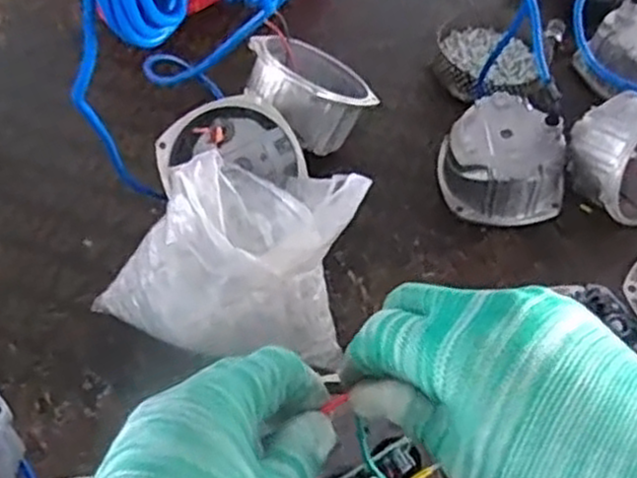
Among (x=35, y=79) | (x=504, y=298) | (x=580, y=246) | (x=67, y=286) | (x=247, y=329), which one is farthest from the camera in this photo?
(x=35, y=79)

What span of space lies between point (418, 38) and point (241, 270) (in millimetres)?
554

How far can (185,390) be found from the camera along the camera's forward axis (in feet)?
0.945

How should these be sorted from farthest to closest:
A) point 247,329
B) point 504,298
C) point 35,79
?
point 35,79 → point 247,329 → point 504,298

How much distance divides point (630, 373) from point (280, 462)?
0.460 ft

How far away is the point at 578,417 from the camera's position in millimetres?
266

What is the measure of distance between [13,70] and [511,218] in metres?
0.615

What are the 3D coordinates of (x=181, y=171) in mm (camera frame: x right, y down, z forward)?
(-109, -53, 592)

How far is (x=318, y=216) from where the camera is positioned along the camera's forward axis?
1.963 feet

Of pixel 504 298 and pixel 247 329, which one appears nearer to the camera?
pixel 504 298

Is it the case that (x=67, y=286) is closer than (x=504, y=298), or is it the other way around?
(x=504, y=298)

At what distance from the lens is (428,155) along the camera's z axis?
855 millimetres

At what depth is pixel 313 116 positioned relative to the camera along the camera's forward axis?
771mm

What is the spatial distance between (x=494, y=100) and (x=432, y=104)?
4.24 inches

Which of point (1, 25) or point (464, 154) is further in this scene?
point (1, 25)

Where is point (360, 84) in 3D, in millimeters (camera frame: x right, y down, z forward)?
(47, -175, 841)

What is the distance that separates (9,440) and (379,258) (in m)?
0.433

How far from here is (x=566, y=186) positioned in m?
0.828

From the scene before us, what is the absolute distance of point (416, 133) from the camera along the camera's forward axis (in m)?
0.875

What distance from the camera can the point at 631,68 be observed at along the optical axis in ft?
2.880

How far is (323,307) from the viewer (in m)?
0.690

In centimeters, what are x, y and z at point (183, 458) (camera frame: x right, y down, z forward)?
(-4.7, 7.7, 26.2)

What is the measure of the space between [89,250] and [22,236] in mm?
76
